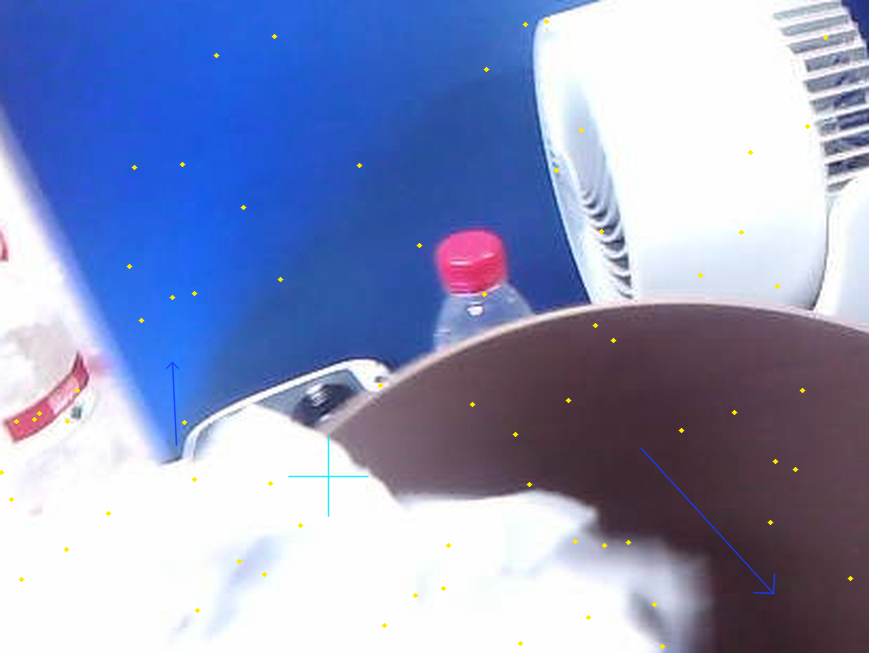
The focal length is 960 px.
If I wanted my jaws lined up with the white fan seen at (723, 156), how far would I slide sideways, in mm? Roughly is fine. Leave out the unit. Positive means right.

+114

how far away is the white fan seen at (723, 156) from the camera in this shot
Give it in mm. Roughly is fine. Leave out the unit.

444

